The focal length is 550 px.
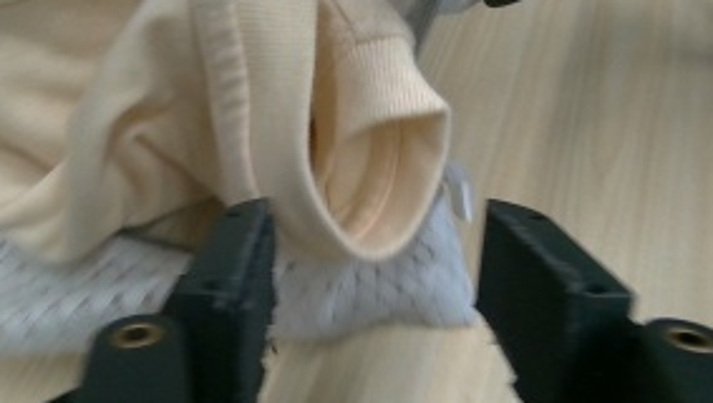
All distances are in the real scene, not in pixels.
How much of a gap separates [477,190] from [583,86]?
0.254ft

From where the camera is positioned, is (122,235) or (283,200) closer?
(283,200)

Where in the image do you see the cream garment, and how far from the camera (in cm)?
(175, 59), 13.3 cm

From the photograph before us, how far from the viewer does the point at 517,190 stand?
0.627 feet

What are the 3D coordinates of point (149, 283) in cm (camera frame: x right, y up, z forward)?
(-5.3, -2.1, 13.7)

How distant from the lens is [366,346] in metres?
0.15

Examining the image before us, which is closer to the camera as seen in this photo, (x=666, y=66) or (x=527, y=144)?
(x=527, y=144)

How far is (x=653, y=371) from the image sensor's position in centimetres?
6.4

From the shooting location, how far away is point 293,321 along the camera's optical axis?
0.15 meters

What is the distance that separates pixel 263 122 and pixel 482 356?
90mm

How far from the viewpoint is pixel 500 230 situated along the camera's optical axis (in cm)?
9.2

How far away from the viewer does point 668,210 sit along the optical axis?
0.650ft

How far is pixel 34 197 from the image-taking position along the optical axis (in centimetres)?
13.0

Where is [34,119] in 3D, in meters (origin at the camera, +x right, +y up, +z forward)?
(-0.090, 0.023, 0.148)

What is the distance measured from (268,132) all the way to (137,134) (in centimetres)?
4.2

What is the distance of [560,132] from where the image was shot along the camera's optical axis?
0.21 meters

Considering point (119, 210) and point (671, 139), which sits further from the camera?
point (671, 139)

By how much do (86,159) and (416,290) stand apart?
0.10m
